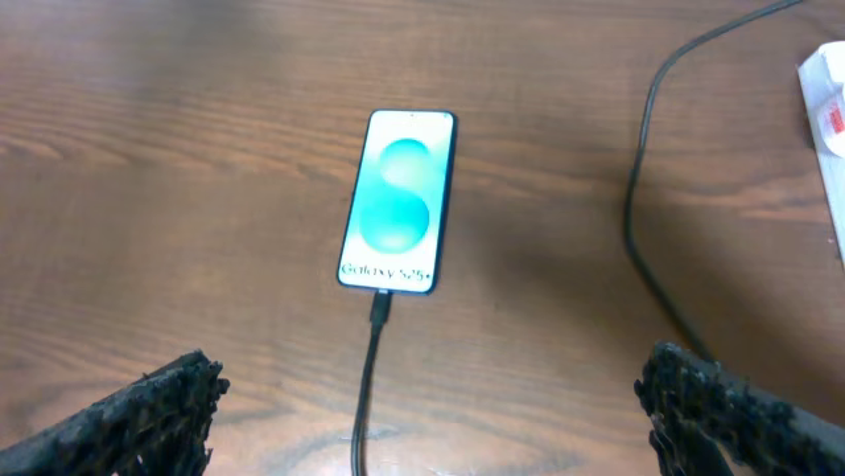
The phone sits 33.7 cm from the camera.
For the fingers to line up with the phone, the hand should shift 1.6 cm to the left.
